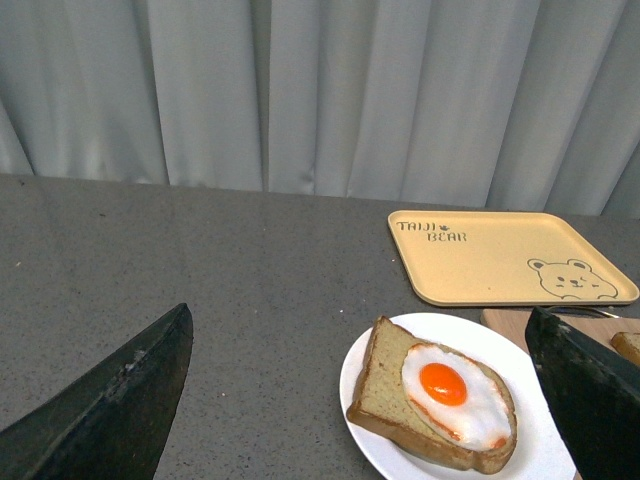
The spot at column 435, row 187 and the spot at column 156, row 54 differ in depth, and the closer of them is the spot at column 156, row 54.
The spot at column 418, row 262 appears at a camera distance of 58 cm.
The actual distance between the spot at column 628, row 346 and the spot at column 313, row 205 is close to 49 cm.
Of the spot at column 109, row 70 and the spot at column 628, row 346, the one with the larger depth is the spot at column 109, row 70.
The Euclidean distance from the spot at column 109, row 70 to the spot at column 435, row 187 measures 57 cm.
The Euclidean distance from the spot at column 599, row 156 to the spot at column 418, row 262 measures 40 cm.
In camera coordinates, the spot at column 599, row 156 has a depth of 69 cm.
The z-distance from the camera to the spot at column 313, row 205 is 72 cm.
